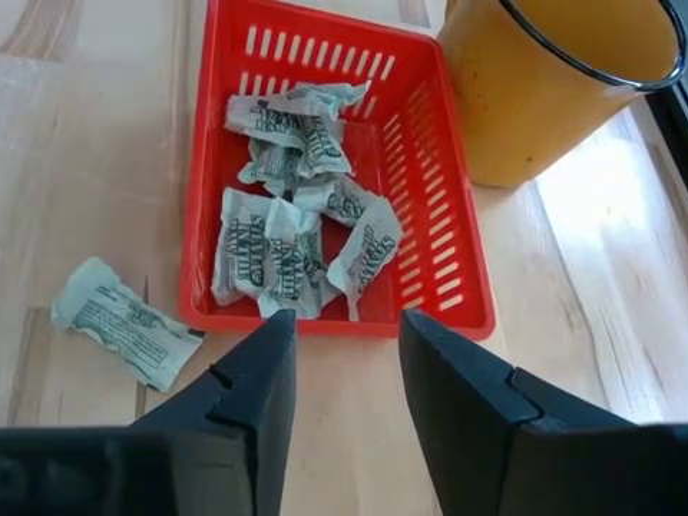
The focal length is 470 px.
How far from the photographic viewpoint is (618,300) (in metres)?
0.280

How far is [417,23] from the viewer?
1.071ft

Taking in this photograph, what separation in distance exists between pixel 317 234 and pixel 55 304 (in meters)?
0.110

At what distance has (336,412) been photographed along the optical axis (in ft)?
0.653

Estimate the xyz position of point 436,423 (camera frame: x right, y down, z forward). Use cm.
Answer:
(1.6, 3.0, 8.5)

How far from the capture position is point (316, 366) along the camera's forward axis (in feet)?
0.669

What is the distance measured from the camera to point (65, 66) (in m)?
0.221

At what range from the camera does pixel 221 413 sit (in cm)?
6.1

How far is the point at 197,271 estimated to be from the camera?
15.1cm

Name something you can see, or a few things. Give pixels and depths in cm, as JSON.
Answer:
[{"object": "red basket", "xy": [433, 171], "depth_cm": 21.8}]

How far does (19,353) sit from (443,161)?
0.189 m

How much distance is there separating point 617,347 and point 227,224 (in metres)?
0.220

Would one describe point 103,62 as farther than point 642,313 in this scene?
No

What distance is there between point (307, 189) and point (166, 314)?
3.18 inches

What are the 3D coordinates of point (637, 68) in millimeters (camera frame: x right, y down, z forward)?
(144, -94, 238)

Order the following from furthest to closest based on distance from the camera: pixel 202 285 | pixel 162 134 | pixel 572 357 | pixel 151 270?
pixel 572 357, pixel 162 134, pixel 151 270, pixel 202 285

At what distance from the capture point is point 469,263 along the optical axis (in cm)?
18.8

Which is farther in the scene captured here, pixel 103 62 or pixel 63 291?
pixel 103 62
